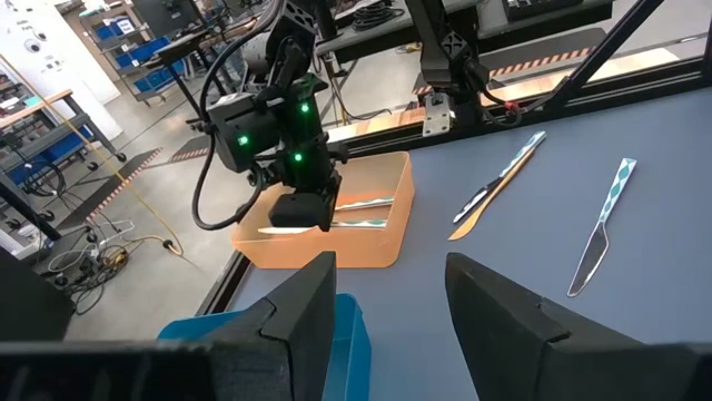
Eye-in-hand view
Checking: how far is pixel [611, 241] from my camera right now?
38.6 cm.
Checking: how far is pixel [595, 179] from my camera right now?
46.1 cm.
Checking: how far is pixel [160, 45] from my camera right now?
468.3 cm.
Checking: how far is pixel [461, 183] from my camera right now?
55.2 cm.
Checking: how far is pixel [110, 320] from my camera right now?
212.0 cm.
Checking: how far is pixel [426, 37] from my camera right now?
54.2 cm.
